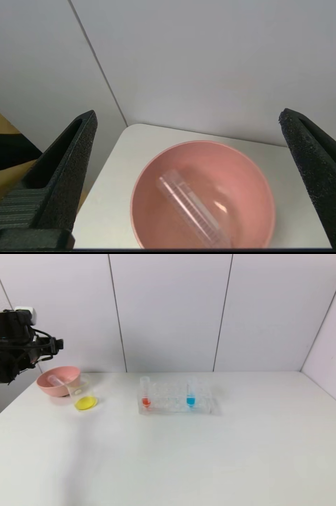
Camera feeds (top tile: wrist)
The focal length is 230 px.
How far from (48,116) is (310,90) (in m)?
0.52

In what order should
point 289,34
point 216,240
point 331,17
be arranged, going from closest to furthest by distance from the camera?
1. point 331,17
2. point 289,34
3. point 216,240

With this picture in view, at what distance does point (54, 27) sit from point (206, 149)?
0.25 meters

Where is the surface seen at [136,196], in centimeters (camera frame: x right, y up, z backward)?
(-3.5, -8.0, -26.1)

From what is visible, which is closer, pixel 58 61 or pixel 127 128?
pixel 58 61

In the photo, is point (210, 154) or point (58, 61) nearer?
point (210, 154)

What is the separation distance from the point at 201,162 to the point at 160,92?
4.62 inches

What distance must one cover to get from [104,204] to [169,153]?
13.8 centimetres

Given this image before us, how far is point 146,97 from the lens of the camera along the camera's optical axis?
0.36 m

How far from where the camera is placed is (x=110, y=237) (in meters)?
0.32

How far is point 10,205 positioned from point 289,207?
320 millimetres

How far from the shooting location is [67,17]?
0.28 m

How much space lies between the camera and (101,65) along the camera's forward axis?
0.33 metres

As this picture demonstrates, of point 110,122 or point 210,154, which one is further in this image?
point 110,122

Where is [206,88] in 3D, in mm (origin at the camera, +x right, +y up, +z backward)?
(51, 50, -305)

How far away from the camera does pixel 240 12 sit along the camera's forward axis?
0.708 ft

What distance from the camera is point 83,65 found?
0.34m

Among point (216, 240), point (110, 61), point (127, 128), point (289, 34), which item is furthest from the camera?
point (127, 128)

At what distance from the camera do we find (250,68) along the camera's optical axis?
261 mm

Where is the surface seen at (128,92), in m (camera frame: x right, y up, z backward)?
(-0.062, 0.052, -0.364)

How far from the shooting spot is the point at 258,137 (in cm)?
35.4

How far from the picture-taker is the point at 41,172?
81 mm

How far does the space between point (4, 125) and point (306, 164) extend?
2078 millimetres
